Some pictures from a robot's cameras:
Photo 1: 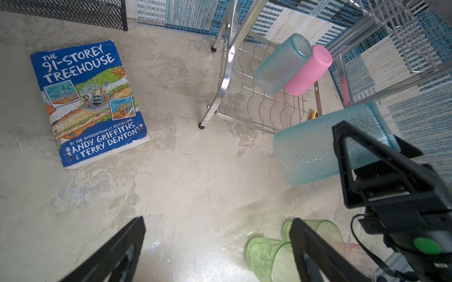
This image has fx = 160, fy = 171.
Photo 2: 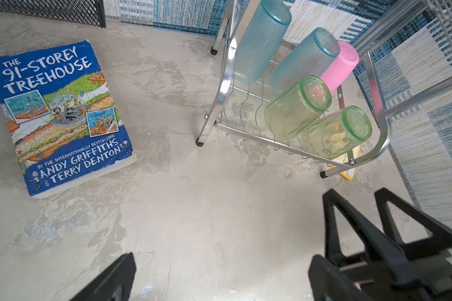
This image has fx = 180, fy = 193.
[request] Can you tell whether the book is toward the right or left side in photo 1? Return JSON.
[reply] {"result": "left"}
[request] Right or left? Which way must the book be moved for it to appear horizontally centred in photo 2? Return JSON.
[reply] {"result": "right"}
